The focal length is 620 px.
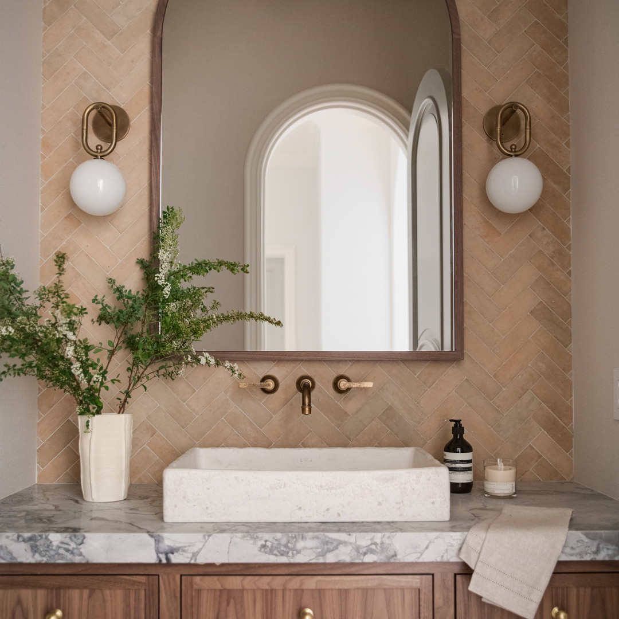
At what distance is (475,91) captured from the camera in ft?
6.16

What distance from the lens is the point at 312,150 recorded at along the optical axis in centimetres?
182

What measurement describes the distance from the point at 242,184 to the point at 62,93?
0.61m

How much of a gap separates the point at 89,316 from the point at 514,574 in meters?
1.31

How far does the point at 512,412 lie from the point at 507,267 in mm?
426

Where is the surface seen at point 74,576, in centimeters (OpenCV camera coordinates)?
(-49, 56, 131)

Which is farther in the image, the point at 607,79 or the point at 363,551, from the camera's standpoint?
the point at 607,79

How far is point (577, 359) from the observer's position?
5.88 ft

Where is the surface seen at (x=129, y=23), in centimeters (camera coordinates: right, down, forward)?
(-54, -86, 188)

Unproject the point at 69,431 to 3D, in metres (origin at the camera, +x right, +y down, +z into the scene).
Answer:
(-0.69, 0.35, 1.80)

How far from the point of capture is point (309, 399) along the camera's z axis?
168 centimetres

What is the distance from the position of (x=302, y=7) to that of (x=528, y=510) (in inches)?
59.7

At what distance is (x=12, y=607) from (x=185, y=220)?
1.06 m

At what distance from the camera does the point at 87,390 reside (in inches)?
61.9

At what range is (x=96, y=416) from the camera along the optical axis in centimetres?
156

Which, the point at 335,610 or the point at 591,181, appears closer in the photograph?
the point at 335,610

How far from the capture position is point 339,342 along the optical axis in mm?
1807

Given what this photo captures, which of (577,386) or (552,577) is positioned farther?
(577,386)

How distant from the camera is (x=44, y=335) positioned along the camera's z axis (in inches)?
59.1

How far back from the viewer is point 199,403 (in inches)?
71.3

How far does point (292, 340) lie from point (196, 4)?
1.04m
